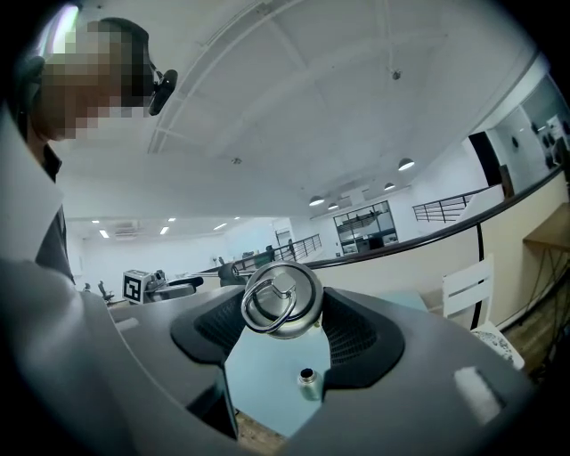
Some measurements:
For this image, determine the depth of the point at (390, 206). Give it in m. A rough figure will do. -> 5.6 m
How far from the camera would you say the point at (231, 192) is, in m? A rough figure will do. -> 3.4 m
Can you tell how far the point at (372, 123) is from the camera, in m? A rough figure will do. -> 2.7 m
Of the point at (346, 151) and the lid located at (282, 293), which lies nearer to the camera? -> the lid located at (282, 293)
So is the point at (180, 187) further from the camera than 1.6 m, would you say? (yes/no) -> yes
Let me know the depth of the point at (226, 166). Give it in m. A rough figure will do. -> 3.2 m
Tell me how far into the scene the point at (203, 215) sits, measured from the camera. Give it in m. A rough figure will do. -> 2.9 m
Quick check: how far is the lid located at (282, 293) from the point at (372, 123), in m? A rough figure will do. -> 4.4 m
